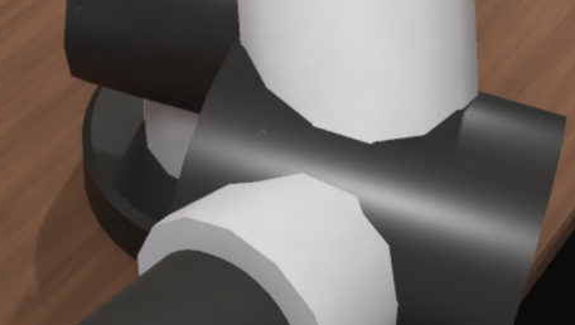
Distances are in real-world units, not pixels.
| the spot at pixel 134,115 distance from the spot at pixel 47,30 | 104 mm |
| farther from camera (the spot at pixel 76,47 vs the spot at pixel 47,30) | the spot at pixel 47,30 |
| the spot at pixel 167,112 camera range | 563 mm |
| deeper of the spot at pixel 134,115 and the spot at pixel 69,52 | the spot at pixel 134,115 |
